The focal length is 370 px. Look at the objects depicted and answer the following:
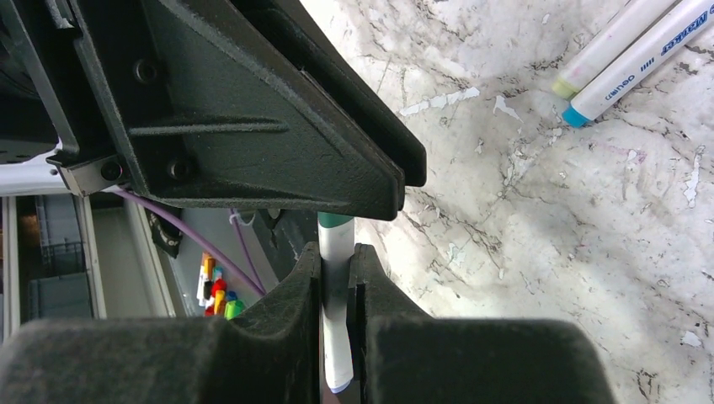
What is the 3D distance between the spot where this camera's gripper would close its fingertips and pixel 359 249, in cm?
1.8

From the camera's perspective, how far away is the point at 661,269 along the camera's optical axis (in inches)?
5.92

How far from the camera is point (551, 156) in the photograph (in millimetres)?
180

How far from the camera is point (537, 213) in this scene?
18.8 centimetres

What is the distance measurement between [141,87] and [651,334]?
0.215m

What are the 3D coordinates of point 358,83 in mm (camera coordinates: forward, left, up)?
(103, 0, 34)

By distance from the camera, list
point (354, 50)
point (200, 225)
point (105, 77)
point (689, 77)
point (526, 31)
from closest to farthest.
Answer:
point (105, 77)
point (689, 77)
point (526, 31)
point (354, 50)
point (200, 225)

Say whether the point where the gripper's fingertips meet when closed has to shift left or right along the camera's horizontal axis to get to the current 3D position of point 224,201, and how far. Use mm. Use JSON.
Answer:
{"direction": "left", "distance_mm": 34}

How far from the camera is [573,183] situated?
0.173 meters

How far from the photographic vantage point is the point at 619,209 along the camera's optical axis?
0.160 meters

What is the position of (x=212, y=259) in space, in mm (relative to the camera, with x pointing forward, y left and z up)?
(609, 246, -92)

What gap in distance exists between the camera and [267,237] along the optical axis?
43.9 centimetres

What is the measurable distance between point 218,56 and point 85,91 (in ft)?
0.150

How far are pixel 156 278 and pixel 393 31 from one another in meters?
2.357

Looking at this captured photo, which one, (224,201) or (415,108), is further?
(415,108)

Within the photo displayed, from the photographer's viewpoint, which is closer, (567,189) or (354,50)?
(567,189)

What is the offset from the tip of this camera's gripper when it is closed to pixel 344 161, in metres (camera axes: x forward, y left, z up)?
(-0.057, -0.003, 0.029)

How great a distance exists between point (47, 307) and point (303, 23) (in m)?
2.299

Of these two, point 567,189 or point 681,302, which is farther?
point 567,189

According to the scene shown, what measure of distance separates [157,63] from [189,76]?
12 millimetres

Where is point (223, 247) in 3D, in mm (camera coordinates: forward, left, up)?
(563, 210, -66)

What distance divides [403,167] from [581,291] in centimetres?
12.9

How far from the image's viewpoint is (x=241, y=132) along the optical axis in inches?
4.07

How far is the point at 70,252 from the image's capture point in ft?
6.500

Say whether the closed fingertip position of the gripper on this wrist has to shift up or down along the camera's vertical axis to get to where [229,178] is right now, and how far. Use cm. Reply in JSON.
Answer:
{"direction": "up", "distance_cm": 2.7}

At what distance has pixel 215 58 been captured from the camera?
0.095 meters

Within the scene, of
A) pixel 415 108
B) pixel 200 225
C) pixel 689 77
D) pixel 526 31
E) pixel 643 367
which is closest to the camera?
pixel 689 77
